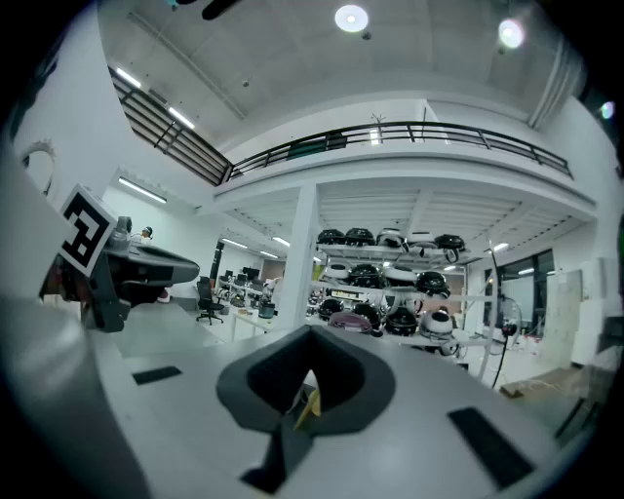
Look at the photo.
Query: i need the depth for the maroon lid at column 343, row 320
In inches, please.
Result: 32.7
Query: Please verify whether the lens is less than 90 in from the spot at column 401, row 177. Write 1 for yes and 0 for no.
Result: 1
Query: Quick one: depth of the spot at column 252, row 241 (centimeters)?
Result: 542.8
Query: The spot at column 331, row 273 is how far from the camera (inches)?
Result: 60.8
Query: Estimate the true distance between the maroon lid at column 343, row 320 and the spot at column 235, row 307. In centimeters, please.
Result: 502.1
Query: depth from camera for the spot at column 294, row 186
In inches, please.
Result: 74.0
